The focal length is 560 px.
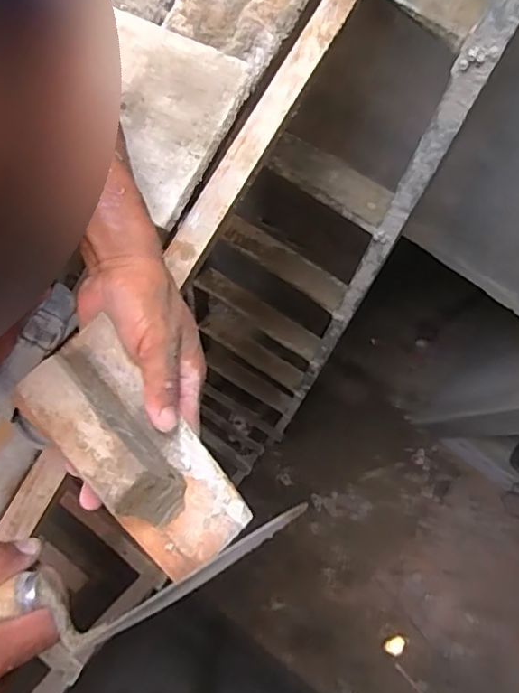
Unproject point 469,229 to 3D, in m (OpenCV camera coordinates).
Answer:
(0.445, -0.248, 1.159)

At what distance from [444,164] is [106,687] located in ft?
5.162

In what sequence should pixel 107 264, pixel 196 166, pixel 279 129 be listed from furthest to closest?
pixel 279 129 → pixel 196 166 → pixel 107 264

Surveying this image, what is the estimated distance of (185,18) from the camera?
53.2 centimetres

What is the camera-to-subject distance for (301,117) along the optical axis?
3.683 feet

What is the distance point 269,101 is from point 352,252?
1.312m

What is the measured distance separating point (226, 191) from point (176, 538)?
32.1 cm

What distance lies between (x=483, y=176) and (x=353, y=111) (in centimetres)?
27.6

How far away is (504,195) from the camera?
1.002m

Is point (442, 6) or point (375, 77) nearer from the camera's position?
point (442, 6)

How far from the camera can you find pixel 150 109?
1.680ft

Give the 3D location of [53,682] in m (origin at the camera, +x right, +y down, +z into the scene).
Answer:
(-0.317, 0.510, 0.951)

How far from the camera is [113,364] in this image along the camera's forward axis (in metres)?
0.370

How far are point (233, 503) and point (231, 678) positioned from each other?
2213 millimetres

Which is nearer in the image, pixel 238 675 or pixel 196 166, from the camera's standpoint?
pixel 196 166

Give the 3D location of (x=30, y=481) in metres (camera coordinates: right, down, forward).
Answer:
(-0.211, 0.120, 0.542)

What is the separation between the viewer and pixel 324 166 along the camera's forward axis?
3.144 feet

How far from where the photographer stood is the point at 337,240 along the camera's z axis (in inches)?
72.08

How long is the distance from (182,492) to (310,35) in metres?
0.450

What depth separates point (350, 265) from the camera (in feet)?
5.970

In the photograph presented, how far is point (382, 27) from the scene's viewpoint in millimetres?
829

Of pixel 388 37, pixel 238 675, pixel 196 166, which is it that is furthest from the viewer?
pixel 238 675
